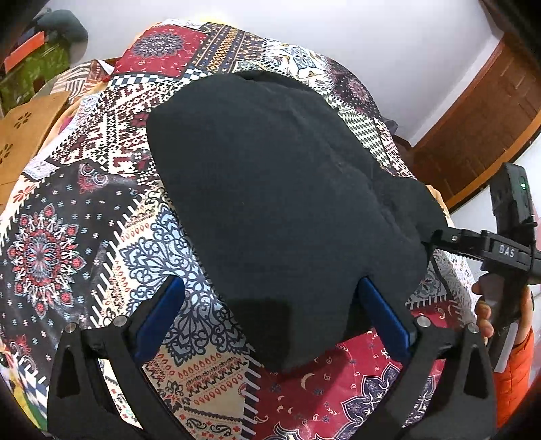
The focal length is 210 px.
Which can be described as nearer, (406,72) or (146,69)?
(146,69)

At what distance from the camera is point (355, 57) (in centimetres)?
100.4

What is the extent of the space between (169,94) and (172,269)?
28.7 centimetres

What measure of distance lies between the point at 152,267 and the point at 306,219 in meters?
0.112

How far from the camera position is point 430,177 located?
151.8cm

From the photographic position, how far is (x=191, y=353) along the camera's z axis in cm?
11.1

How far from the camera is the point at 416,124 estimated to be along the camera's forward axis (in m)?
1.531

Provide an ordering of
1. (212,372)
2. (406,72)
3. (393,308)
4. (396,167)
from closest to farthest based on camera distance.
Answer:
(393,308), (212,372), (396,167), (406,72)

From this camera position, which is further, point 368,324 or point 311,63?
point 311,63

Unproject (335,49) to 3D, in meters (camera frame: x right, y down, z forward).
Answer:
(0.411, -1.086, 0.965)

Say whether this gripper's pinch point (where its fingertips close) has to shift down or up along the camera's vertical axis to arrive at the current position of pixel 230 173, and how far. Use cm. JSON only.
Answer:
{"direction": "up", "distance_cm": 6.2}

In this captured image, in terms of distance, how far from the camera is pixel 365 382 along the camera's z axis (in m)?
0.121

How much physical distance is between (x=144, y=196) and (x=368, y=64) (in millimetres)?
1600

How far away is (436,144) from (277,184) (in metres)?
2.146

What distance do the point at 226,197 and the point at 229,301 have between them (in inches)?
2.43

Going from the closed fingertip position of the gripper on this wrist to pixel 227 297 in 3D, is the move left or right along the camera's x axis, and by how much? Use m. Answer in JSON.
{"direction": "left", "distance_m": 0.026}

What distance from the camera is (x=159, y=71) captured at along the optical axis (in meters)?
0.261

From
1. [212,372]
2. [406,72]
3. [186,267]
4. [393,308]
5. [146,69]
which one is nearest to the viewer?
[393,308]

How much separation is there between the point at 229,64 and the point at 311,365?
0.496 m

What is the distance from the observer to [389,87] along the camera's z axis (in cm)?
120.4

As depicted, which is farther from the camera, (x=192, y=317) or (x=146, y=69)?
(x=146, y=69)

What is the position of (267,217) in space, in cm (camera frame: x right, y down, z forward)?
(-0.2, 0.0, 11.7)

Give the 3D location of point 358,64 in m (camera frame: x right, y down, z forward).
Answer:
(0.605, -1.063, 1.058)

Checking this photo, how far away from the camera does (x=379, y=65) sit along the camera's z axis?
3.413 feet

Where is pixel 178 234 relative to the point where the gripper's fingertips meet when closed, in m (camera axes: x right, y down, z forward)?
(-0.071, -0.022, 0.018)

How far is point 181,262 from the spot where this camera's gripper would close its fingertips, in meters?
0.066

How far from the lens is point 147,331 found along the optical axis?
0.208 ft
